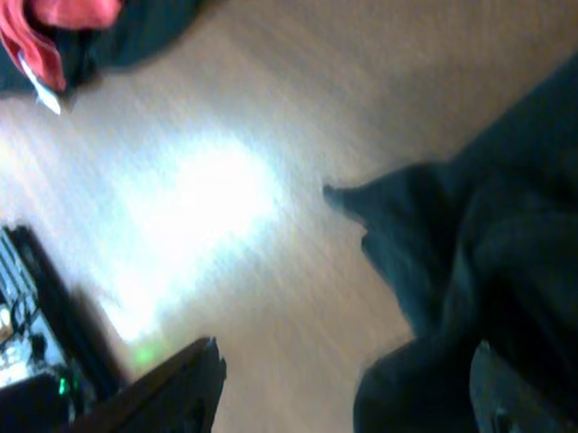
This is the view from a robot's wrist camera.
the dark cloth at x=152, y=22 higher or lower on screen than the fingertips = higher
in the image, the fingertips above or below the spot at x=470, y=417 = above
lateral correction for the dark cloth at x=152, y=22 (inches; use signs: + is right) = -6
